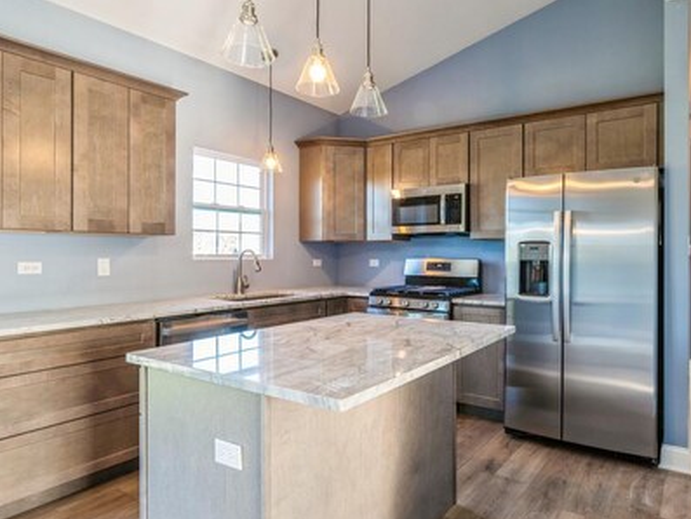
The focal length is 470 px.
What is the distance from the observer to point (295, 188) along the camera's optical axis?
4.90m

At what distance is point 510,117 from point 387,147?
125 cm

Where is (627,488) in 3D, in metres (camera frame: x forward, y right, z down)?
(2.51, 1.60, 1.30)

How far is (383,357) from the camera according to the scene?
1.67 metres

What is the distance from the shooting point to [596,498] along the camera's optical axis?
2.42 m

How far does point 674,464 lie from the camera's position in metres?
2.68

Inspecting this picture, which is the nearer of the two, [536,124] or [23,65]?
[23,65]

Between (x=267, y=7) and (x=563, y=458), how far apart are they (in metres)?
3.84

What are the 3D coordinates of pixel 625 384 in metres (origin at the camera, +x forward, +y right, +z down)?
(2.80, 1.78, 0.79)

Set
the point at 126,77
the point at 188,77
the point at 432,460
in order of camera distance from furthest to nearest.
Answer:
the point at 188,77 > the point at 126,77 > the point at 432,460

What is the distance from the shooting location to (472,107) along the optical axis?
445 cm

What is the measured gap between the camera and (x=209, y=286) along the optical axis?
13.6 feet

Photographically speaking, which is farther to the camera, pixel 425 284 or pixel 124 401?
pixel 425 284

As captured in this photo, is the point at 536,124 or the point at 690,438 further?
the point at 536,124

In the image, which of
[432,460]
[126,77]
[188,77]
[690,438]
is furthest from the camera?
[188,77]

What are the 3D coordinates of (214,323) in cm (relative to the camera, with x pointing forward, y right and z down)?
(331, -85, 43)

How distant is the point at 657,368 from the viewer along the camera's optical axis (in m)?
2.71

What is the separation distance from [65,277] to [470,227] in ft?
9.89

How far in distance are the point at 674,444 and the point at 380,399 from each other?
2.14 m

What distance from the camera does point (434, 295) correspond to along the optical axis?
12.8 ft

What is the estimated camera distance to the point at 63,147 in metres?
2.95

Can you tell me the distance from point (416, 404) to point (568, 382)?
1.52m

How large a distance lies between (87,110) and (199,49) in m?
1.18
